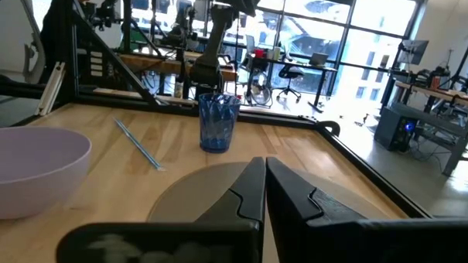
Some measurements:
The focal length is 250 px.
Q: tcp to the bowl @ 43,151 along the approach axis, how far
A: 8.8in
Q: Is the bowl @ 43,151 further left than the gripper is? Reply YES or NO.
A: YES
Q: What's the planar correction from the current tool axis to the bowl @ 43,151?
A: left by 11.9in; down by 4.1in
